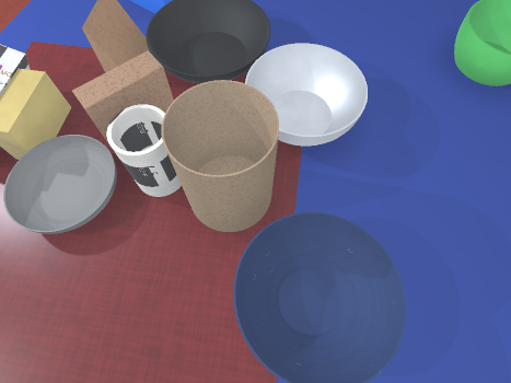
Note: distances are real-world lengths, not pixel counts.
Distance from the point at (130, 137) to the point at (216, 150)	3.7 inches
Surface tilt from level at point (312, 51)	82 deg
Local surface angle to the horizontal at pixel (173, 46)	42 deg
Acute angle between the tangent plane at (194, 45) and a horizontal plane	0 deg
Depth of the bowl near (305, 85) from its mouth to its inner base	2.1 inches
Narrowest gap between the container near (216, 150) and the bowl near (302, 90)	0.8 inches
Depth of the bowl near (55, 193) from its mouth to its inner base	1.0 inches
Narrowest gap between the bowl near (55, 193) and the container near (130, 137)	0.6 inches
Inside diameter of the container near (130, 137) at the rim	2.0 inches
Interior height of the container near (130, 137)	3.5 inches
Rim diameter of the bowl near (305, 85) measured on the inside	5.4 inches
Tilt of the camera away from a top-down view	25 deg
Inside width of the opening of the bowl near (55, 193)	4.5 inches
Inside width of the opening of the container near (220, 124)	3.7 inches
